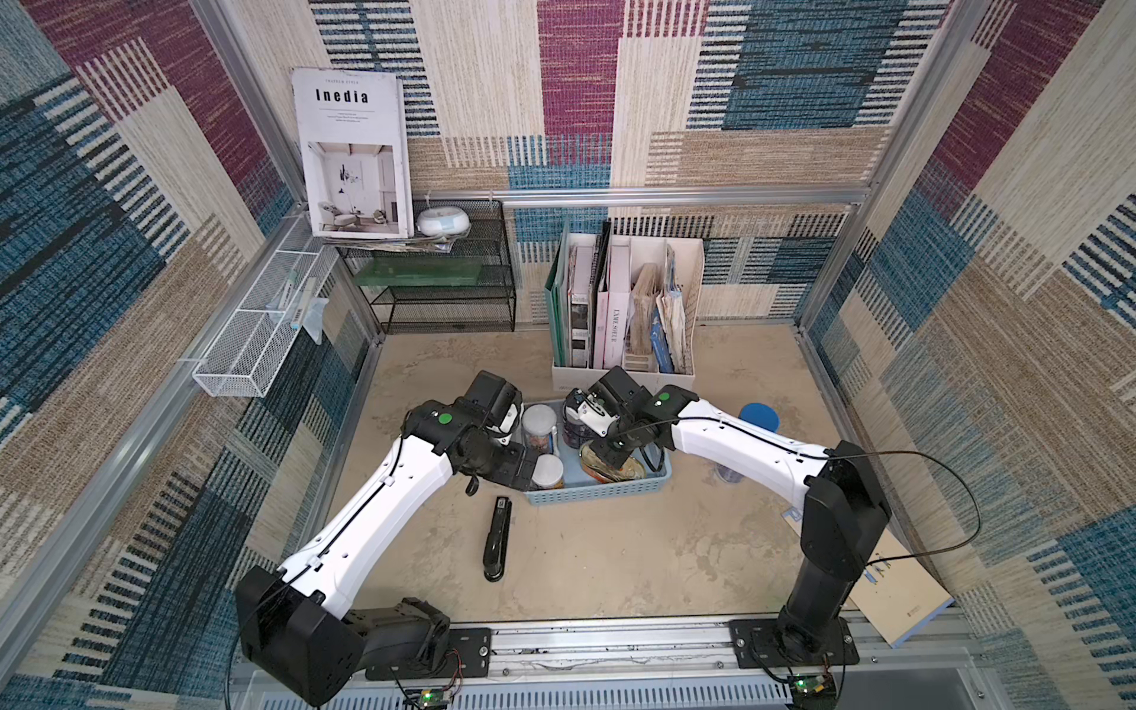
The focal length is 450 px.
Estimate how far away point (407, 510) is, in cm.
47.7
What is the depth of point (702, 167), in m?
0.93
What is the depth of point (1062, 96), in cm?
59.8
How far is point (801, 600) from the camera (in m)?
0.61
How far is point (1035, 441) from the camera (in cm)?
64.6
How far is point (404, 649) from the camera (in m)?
0.59
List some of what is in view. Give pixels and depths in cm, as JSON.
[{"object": "green folder", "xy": [557, 288], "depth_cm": 86.6}, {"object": "white round device", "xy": [439, 221], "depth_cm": 87.1}, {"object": "Inedia white magazine", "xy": [353, 124], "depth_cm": 77.4}, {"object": "black stapler", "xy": [496, 550], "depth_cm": 81.9}, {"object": "black wire shelf", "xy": [454, 271], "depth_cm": 104.8}, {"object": "green tray on shelf", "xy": [438, 271], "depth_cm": 104.1}]
